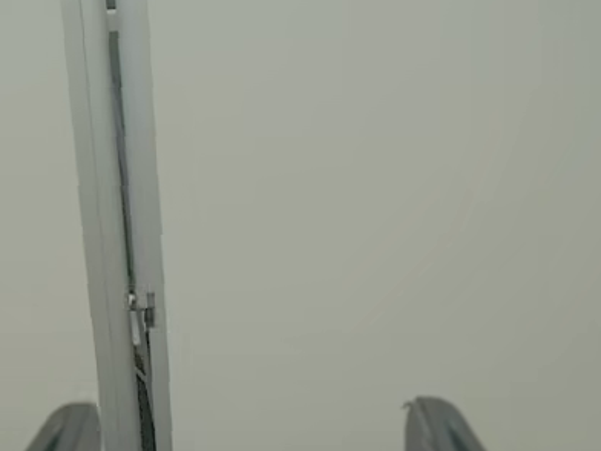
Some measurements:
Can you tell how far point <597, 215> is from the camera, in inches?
25.2 in.

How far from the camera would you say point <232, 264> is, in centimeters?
68.8 cm.

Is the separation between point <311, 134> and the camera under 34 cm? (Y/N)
N.

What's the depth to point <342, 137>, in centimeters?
66.4 cm.

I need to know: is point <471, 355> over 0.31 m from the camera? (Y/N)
Y.

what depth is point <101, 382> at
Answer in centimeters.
71.0 cm.

